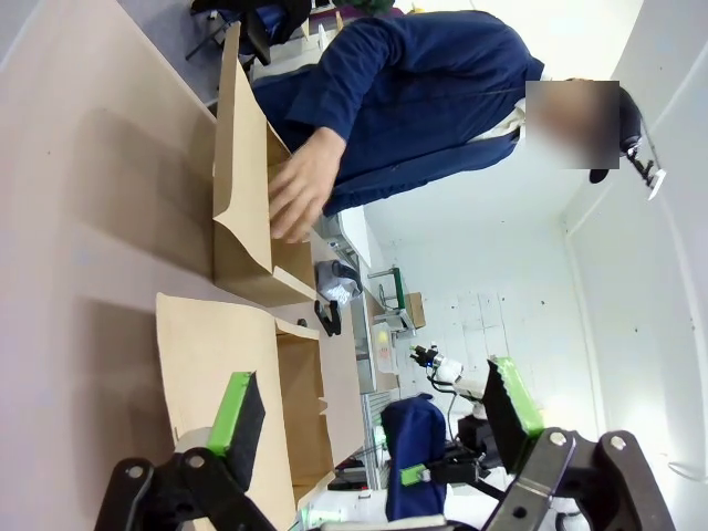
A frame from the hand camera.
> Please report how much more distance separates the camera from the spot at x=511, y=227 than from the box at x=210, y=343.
373.1cm.
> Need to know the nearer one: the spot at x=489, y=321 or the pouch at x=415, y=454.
The pouch at x=415, y=454.
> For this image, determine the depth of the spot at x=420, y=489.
50.4cm.
